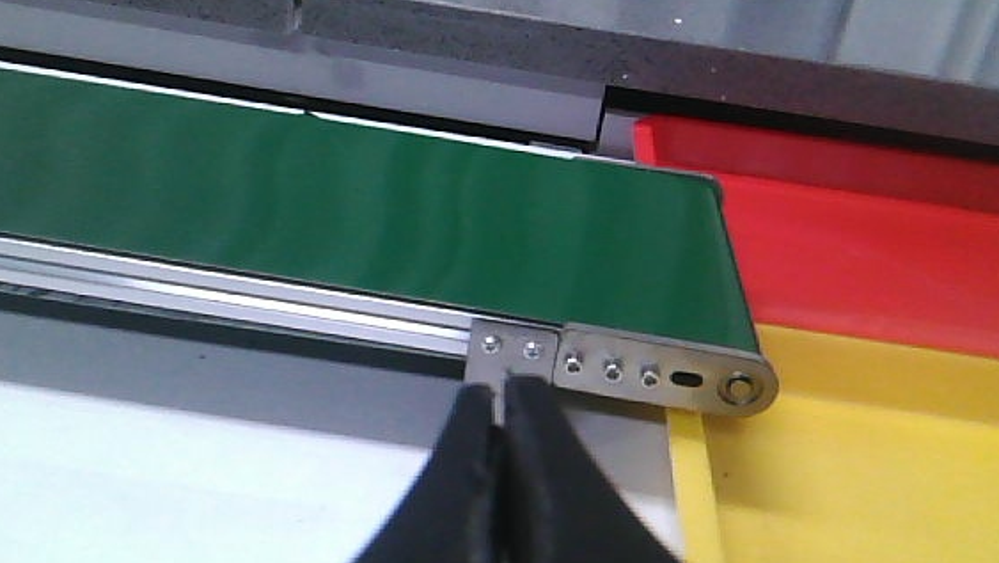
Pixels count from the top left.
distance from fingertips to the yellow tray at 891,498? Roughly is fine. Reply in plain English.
301 mm, roughly.
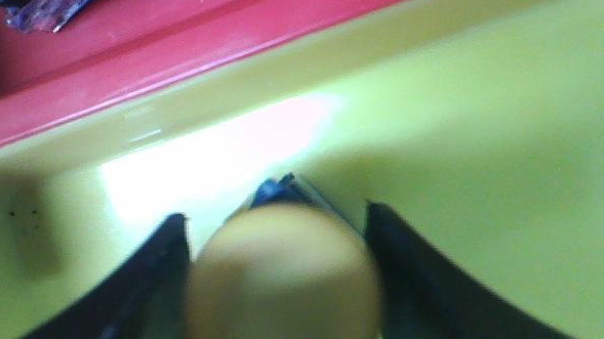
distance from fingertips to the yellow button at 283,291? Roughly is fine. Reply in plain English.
26 mm, roughly.
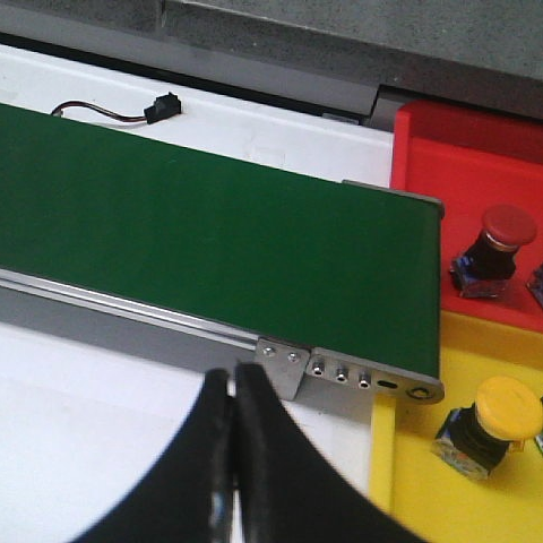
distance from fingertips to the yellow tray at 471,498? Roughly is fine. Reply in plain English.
306 mm, roughly.
